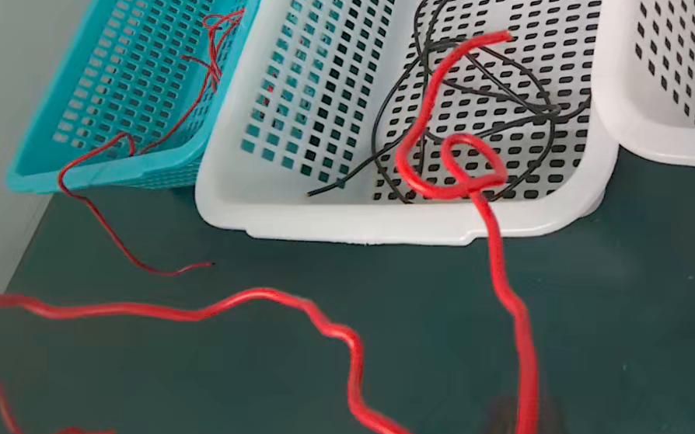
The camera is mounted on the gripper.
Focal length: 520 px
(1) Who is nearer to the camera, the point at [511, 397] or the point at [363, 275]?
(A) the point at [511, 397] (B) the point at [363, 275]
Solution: A
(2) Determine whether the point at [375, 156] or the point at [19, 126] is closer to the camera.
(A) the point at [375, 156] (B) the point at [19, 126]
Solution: A
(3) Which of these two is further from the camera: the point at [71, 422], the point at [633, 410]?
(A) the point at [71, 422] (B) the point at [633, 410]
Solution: A
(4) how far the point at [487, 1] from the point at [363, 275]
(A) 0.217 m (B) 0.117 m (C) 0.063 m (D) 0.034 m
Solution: A
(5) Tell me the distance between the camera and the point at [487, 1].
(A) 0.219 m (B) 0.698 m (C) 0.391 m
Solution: C
